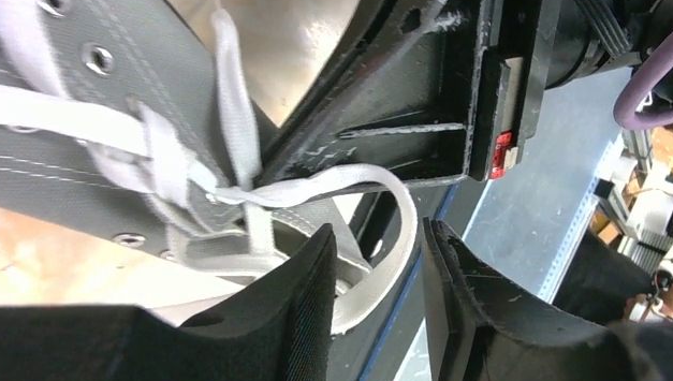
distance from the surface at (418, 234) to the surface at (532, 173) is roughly 20.5 centimetres
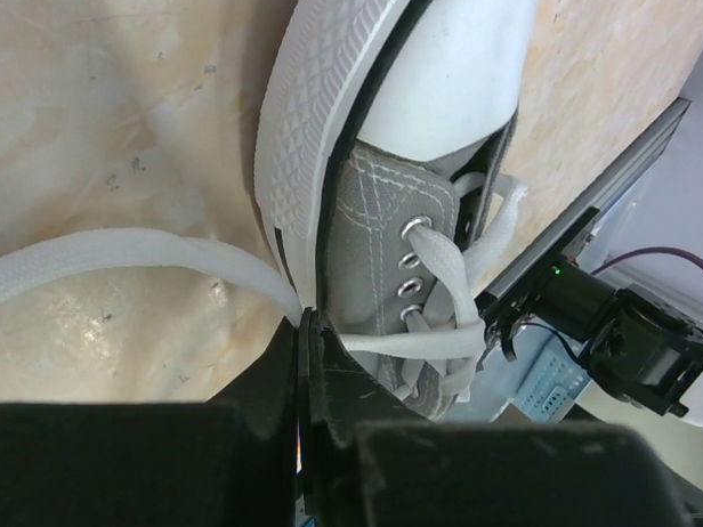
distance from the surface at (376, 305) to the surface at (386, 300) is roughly 0.4 centimetres
